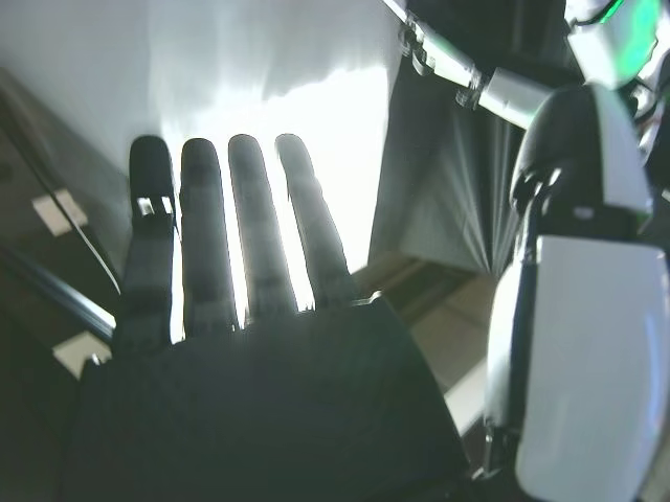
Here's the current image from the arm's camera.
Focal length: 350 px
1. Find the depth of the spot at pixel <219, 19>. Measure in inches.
14.8in, roughly.
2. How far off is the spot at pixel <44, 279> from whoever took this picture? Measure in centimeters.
That's 38.5cm.
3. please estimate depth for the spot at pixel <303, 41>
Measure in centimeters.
It's roughly 44.8cm from the lens.
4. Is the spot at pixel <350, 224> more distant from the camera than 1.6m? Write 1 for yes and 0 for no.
0
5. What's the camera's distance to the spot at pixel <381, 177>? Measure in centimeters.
The camera is 67.9cm from the spot at pixel <381, 177>.
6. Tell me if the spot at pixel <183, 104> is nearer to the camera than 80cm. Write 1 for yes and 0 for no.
1
